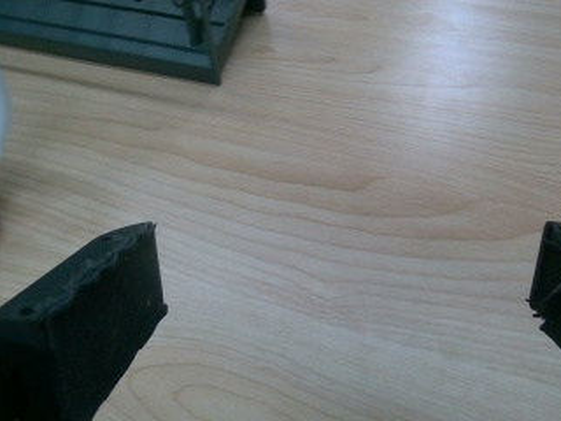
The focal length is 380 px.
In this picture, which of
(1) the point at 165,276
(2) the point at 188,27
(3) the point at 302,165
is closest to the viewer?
(1) the point at 165,276

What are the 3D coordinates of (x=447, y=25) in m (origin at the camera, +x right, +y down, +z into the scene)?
(0.126, -0.140, 0.276)

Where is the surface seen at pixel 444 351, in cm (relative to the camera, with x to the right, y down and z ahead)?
(6.7, 5.8, 15.0)

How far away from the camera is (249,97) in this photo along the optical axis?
0.247 metres

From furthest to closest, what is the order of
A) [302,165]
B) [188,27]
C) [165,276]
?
[188,27] → [302,165] → [165,276]

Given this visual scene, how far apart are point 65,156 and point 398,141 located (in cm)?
19.3

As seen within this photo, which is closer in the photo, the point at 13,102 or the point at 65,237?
the point at 65,237

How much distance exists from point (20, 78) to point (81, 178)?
115mm

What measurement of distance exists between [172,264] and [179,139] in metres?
0.082

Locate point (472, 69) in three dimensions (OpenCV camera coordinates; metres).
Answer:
(0.130, -0.095, 0.246)

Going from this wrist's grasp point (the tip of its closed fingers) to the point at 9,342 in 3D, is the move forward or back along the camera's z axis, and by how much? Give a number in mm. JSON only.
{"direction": "back", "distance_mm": 53}

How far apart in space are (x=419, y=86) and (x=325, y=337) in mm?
172

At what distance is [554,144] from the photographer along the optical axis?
0.671 ft

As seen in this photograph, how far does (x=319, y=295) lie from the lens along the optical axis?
168 millimetres

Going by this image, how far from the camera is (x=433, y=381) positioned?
14.4 centimetres

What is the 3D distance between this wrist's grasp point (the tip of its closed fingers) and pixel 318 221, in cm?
7.9

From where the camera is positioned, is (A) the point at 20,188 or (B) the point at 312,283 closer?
(B) the point at 312,283

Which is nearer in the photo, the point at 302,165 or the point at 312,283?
the point at 312,283

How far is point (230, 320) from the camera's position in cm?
16.6

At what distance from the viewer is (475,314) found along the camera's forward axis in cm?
15.7

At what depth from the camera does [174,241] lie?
19.1 centimetres

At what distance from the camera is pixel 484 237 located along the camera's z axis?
0.177 metres

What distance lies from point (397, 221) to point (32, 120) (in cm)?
23.1

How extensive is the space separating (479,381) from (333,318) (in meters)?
0.062

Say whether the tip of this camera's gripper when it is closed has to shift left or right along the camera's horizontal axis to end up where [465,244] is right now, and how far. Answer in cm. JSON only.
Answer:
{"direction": "right", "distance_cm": 7.0}

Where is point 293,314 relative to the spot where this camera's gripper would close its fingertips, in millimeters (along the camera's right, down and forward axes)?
(-13, 39, 54)

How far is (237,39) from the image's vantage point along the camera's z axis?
0.284m
